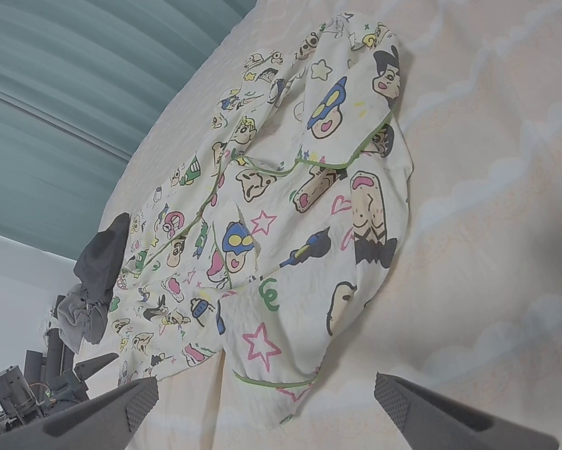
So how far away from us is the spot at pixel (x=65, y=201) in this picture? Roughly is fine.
Approx. 1.59m
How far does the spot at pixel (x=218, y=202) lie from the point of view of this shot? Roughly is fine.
Approx. 0.26m
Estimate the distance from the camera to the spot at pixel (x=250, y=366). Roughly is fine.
Approx. 0.12m
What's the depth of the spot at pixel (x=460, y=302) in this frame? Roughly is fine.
Approx. 0.10m
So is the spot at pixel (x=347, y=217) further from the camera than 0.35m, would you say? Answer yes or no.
No
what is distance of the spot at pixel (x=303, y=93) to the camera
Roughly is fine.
Approx. 0.25m
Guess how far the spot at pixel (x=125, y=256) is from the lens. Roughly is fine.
Approx. 0.53m
